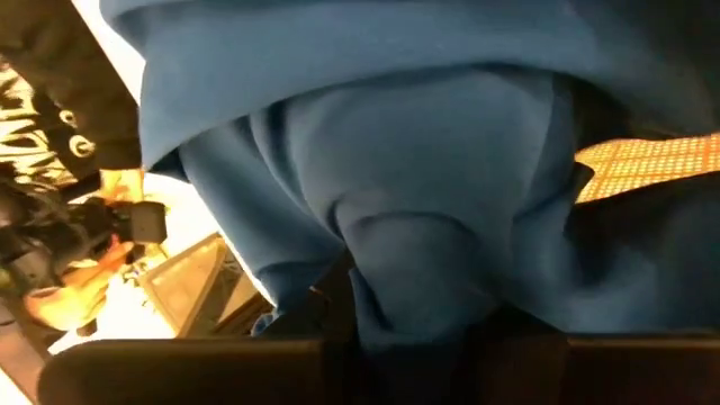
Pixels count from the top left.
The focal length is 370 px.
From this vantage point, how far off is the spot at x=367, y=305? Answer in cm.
around 6.9cm
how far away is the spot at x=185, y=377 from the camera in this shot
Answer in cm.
around 3.5cm
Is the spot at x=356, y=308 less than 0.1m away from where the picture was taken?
yes
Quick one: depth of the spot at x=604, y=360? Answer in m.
around 0.035m
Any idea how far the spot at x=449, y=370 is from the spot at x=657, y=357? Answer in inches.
around 1.5in
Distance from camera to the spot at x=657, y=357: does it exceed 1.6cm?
yes
